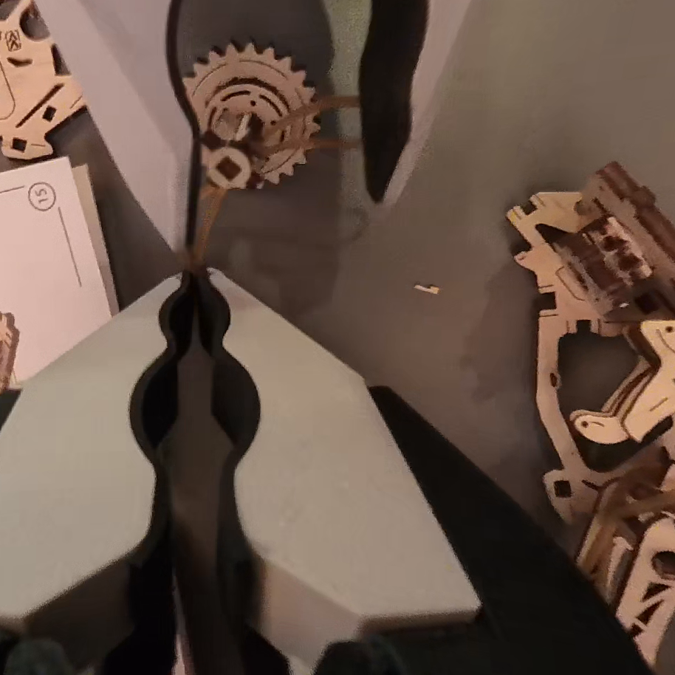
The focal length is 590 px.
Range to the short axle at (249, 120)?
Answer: 140 mm
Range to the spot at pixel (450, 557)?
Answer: 74 mm
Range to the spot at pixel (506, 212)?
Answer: 164 mm
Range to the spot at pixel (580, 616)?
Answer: 71 mm
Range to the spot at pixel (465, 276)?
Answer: 162 mm
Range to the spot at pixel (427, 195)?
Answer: 161 mm
